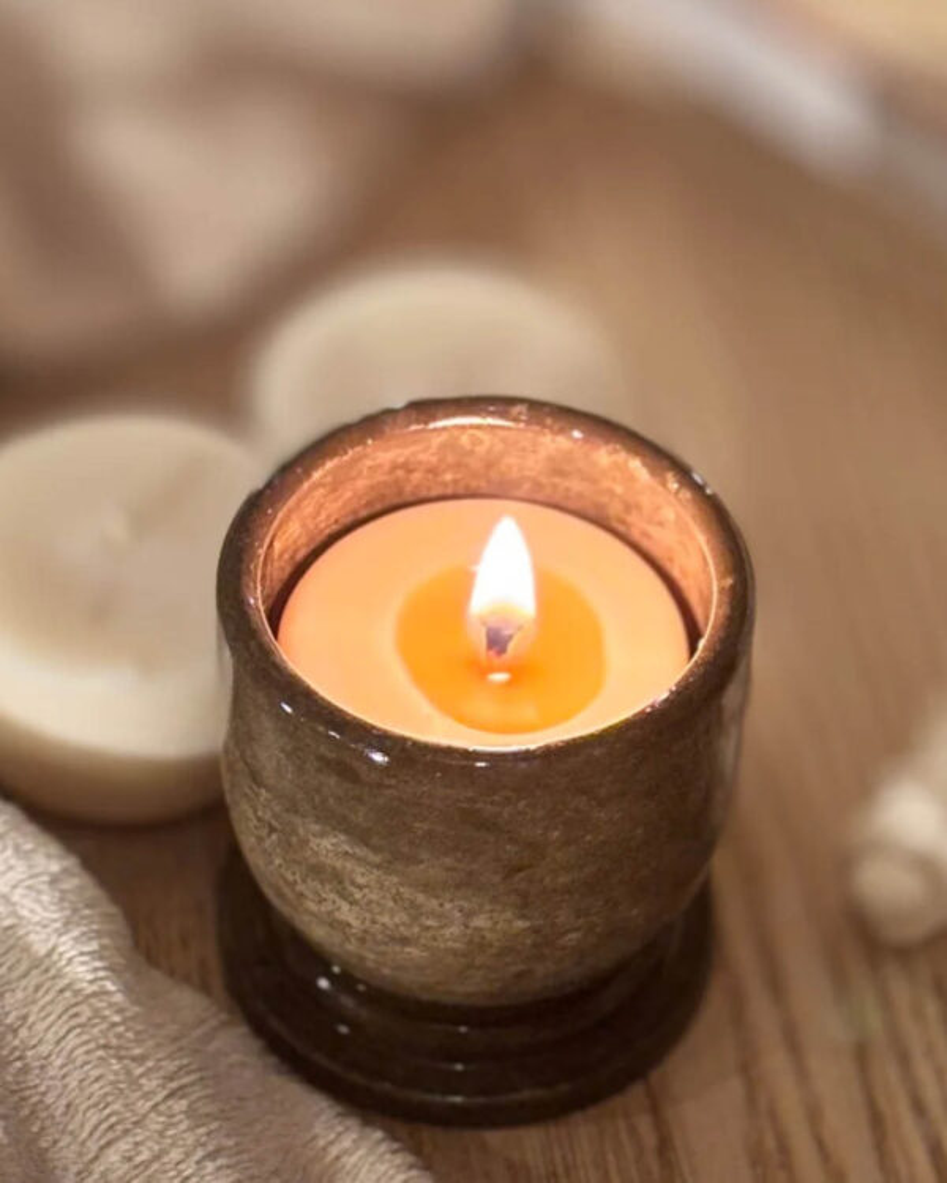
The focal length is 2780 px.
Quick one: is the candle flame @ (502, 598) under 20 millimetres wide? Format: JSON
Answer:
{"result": true}
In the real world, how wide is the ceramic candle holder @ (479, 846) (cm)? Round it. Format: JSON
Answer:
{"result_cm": 7}
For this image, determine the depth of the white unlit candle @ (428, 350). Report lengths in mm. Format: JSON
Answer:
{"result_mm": 503}
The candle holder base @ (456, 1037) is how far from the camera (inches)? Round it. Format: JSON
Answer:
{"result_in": 16}
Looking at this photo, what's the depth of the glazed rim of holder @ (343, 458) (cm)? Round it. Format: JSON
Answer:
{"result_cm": 41}
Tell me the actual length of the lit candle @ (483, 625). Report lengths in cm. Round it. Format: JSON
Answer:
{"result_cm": 6}
